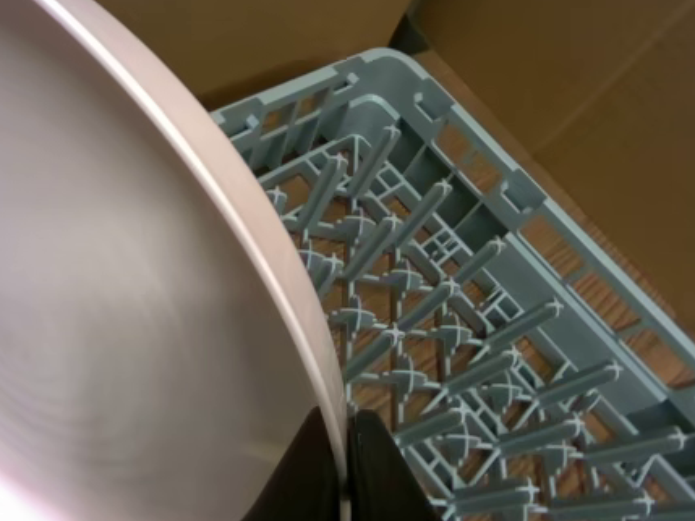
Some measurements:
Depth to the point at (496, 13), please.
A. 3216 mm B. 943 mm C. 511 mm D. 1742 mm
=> C.
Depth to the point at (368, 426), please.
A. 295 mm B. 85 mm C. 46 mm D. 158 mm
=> B.
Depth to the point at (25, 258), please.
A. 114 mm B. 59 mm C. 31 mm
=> A.
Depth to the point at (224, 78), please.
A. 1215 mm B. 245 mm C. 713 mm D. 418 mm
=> D.
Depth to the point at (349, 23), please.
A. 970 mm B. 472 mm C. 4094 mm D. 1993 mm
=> B.
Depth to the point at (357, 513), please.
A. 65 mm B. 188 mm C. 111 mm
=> A.
